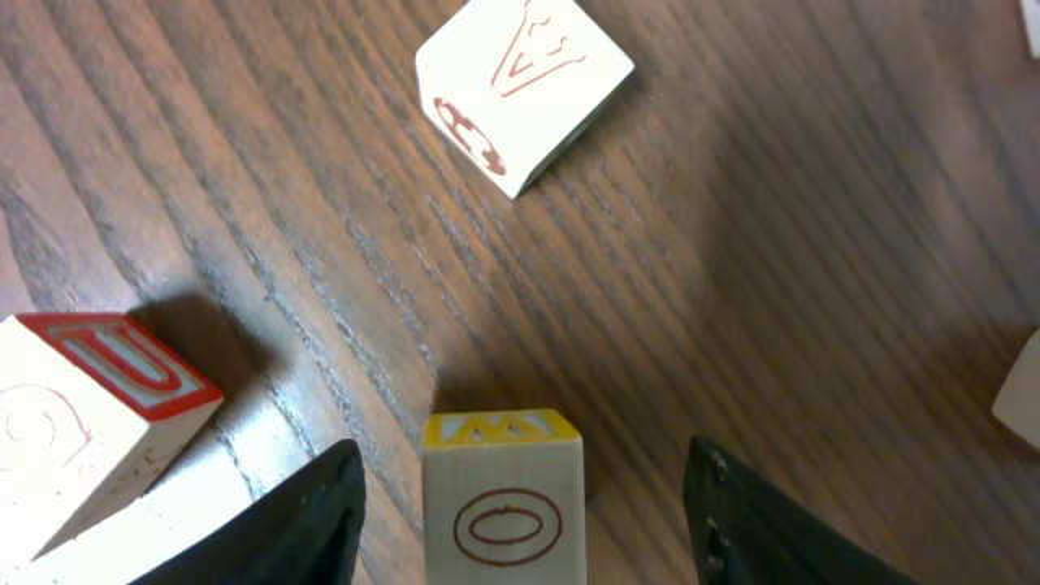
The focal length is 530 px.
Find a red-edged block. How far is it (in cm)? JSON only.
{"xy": [106, 400], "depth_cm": 8.6}
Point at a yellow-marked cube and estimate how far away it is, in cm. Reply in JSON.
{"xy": [504, 462], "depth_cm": 9.0}
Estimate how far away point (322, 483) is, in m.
0.076
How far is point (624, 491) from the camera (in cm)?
12.5
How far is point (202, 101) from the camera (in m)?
0.116
